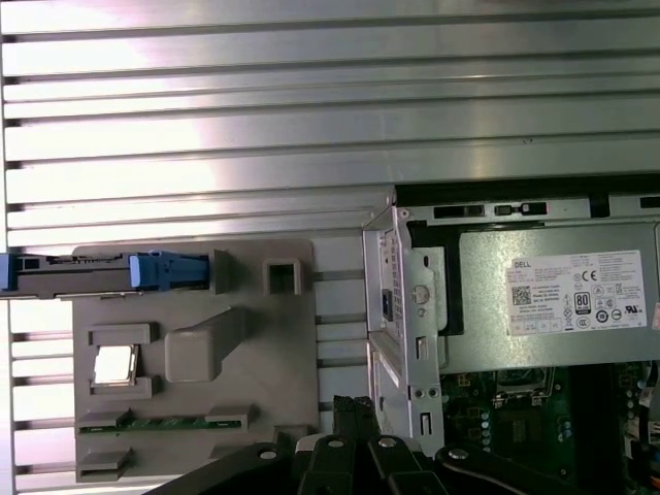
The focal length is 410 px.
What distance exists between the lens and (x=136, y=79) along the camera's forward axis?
0.378 m

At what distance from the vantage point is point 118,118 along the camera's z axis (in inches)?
14.85

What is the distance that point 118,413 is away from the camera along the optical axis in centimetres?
35.3

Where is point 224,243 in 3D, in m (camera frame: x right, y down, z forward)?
(-0.097, -0.007, 0.372)

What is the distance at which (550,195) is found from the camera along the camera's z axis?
21.3cm

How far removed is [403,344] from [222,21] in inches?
13.58

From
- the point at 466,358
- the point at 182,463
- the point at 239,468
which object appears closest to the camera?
the point at 239,468

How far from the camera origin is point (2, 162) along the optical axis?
37.3cm

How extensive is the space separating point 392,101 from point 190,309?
26.8cm

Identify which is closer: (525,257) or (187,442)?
(525,257)

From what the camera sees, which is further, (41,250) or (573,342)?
(41,250)

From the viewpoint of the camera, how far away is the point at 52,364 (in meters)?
0.368

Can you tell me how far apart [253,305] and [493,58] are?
0.326 meters

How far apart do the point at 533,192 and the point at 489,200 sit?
0.024 metres

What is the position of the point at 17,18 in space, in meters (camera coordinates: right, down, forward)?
(-0.292, -0.219, 0.378)

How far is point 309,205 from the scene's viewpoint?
37.9cm

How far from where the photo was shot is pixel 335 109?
15.03 inches

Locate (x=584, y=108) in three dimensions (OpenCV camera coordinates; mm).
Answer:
(244, -138, 388)

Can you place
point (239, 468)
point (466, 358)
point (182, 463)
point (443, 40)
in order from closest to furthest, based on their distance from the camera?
point (239, 468) < point (466, 358) < point (182, 463) < point (443, 40)

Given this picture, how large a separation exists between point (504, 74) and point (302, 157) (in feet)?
0.687

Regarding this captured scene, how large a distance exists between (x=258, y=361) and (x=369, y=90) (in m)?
0.271

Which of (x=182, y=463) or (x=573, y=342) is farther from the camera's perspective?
(x=182, y=463)

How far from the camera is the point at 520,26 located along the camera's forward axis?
1.275 ft
